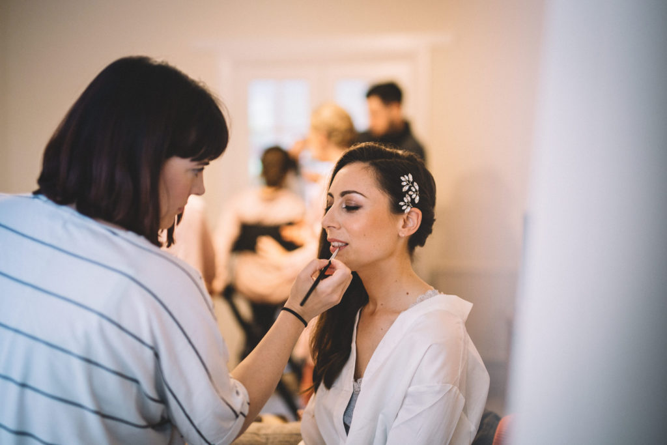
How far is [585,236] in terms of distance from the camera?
59 centimetres

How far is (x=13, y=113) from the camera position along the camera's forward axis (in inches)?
149

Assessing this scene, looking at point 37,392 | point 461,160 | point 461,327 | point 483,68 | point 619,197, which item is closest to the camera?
point 619,197

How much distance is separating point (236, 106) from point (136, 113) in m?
3.18

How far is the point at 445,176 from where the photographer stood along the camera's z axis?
3.58 meters

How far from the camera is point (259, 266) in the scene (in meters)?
2.83

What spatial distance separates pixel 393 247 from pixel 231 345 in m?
2.89

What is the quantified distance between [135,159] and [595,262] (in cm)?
68

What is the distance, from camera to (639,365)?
58cm

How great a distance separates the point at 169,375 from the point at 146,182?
0.31 m

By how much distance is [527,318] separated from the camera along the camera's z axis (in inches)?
25.5

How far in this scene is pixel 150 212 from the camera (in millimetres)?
777

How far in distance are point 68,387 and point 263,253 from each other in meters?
2.09

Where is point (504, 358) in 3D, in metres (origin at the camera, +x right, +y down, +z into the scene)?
(0.85, 0.67, 2.36)

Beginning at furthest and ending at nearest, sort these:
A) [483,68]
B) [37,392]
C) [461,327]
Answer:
[483,68] → [461,327] → [37,392]

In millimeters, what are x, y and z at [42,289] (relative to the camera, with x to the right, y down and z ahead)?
(-442, 102, 725)

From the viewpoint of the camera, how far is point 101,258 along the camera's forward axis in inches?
28.8

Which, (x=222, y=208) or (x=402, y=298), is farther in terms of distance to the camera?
(x=222, y=208)

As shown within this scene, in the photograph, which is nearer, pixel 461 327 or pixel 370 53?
pixel 461 327

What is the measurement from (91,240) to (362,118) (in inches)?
127

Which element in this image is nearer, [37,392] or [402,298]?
[37,392]

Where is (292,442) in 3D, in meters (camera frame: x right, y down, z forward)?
(-0.12, 0.64, 1.40)

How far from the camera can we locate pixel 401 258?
1338 millimetres
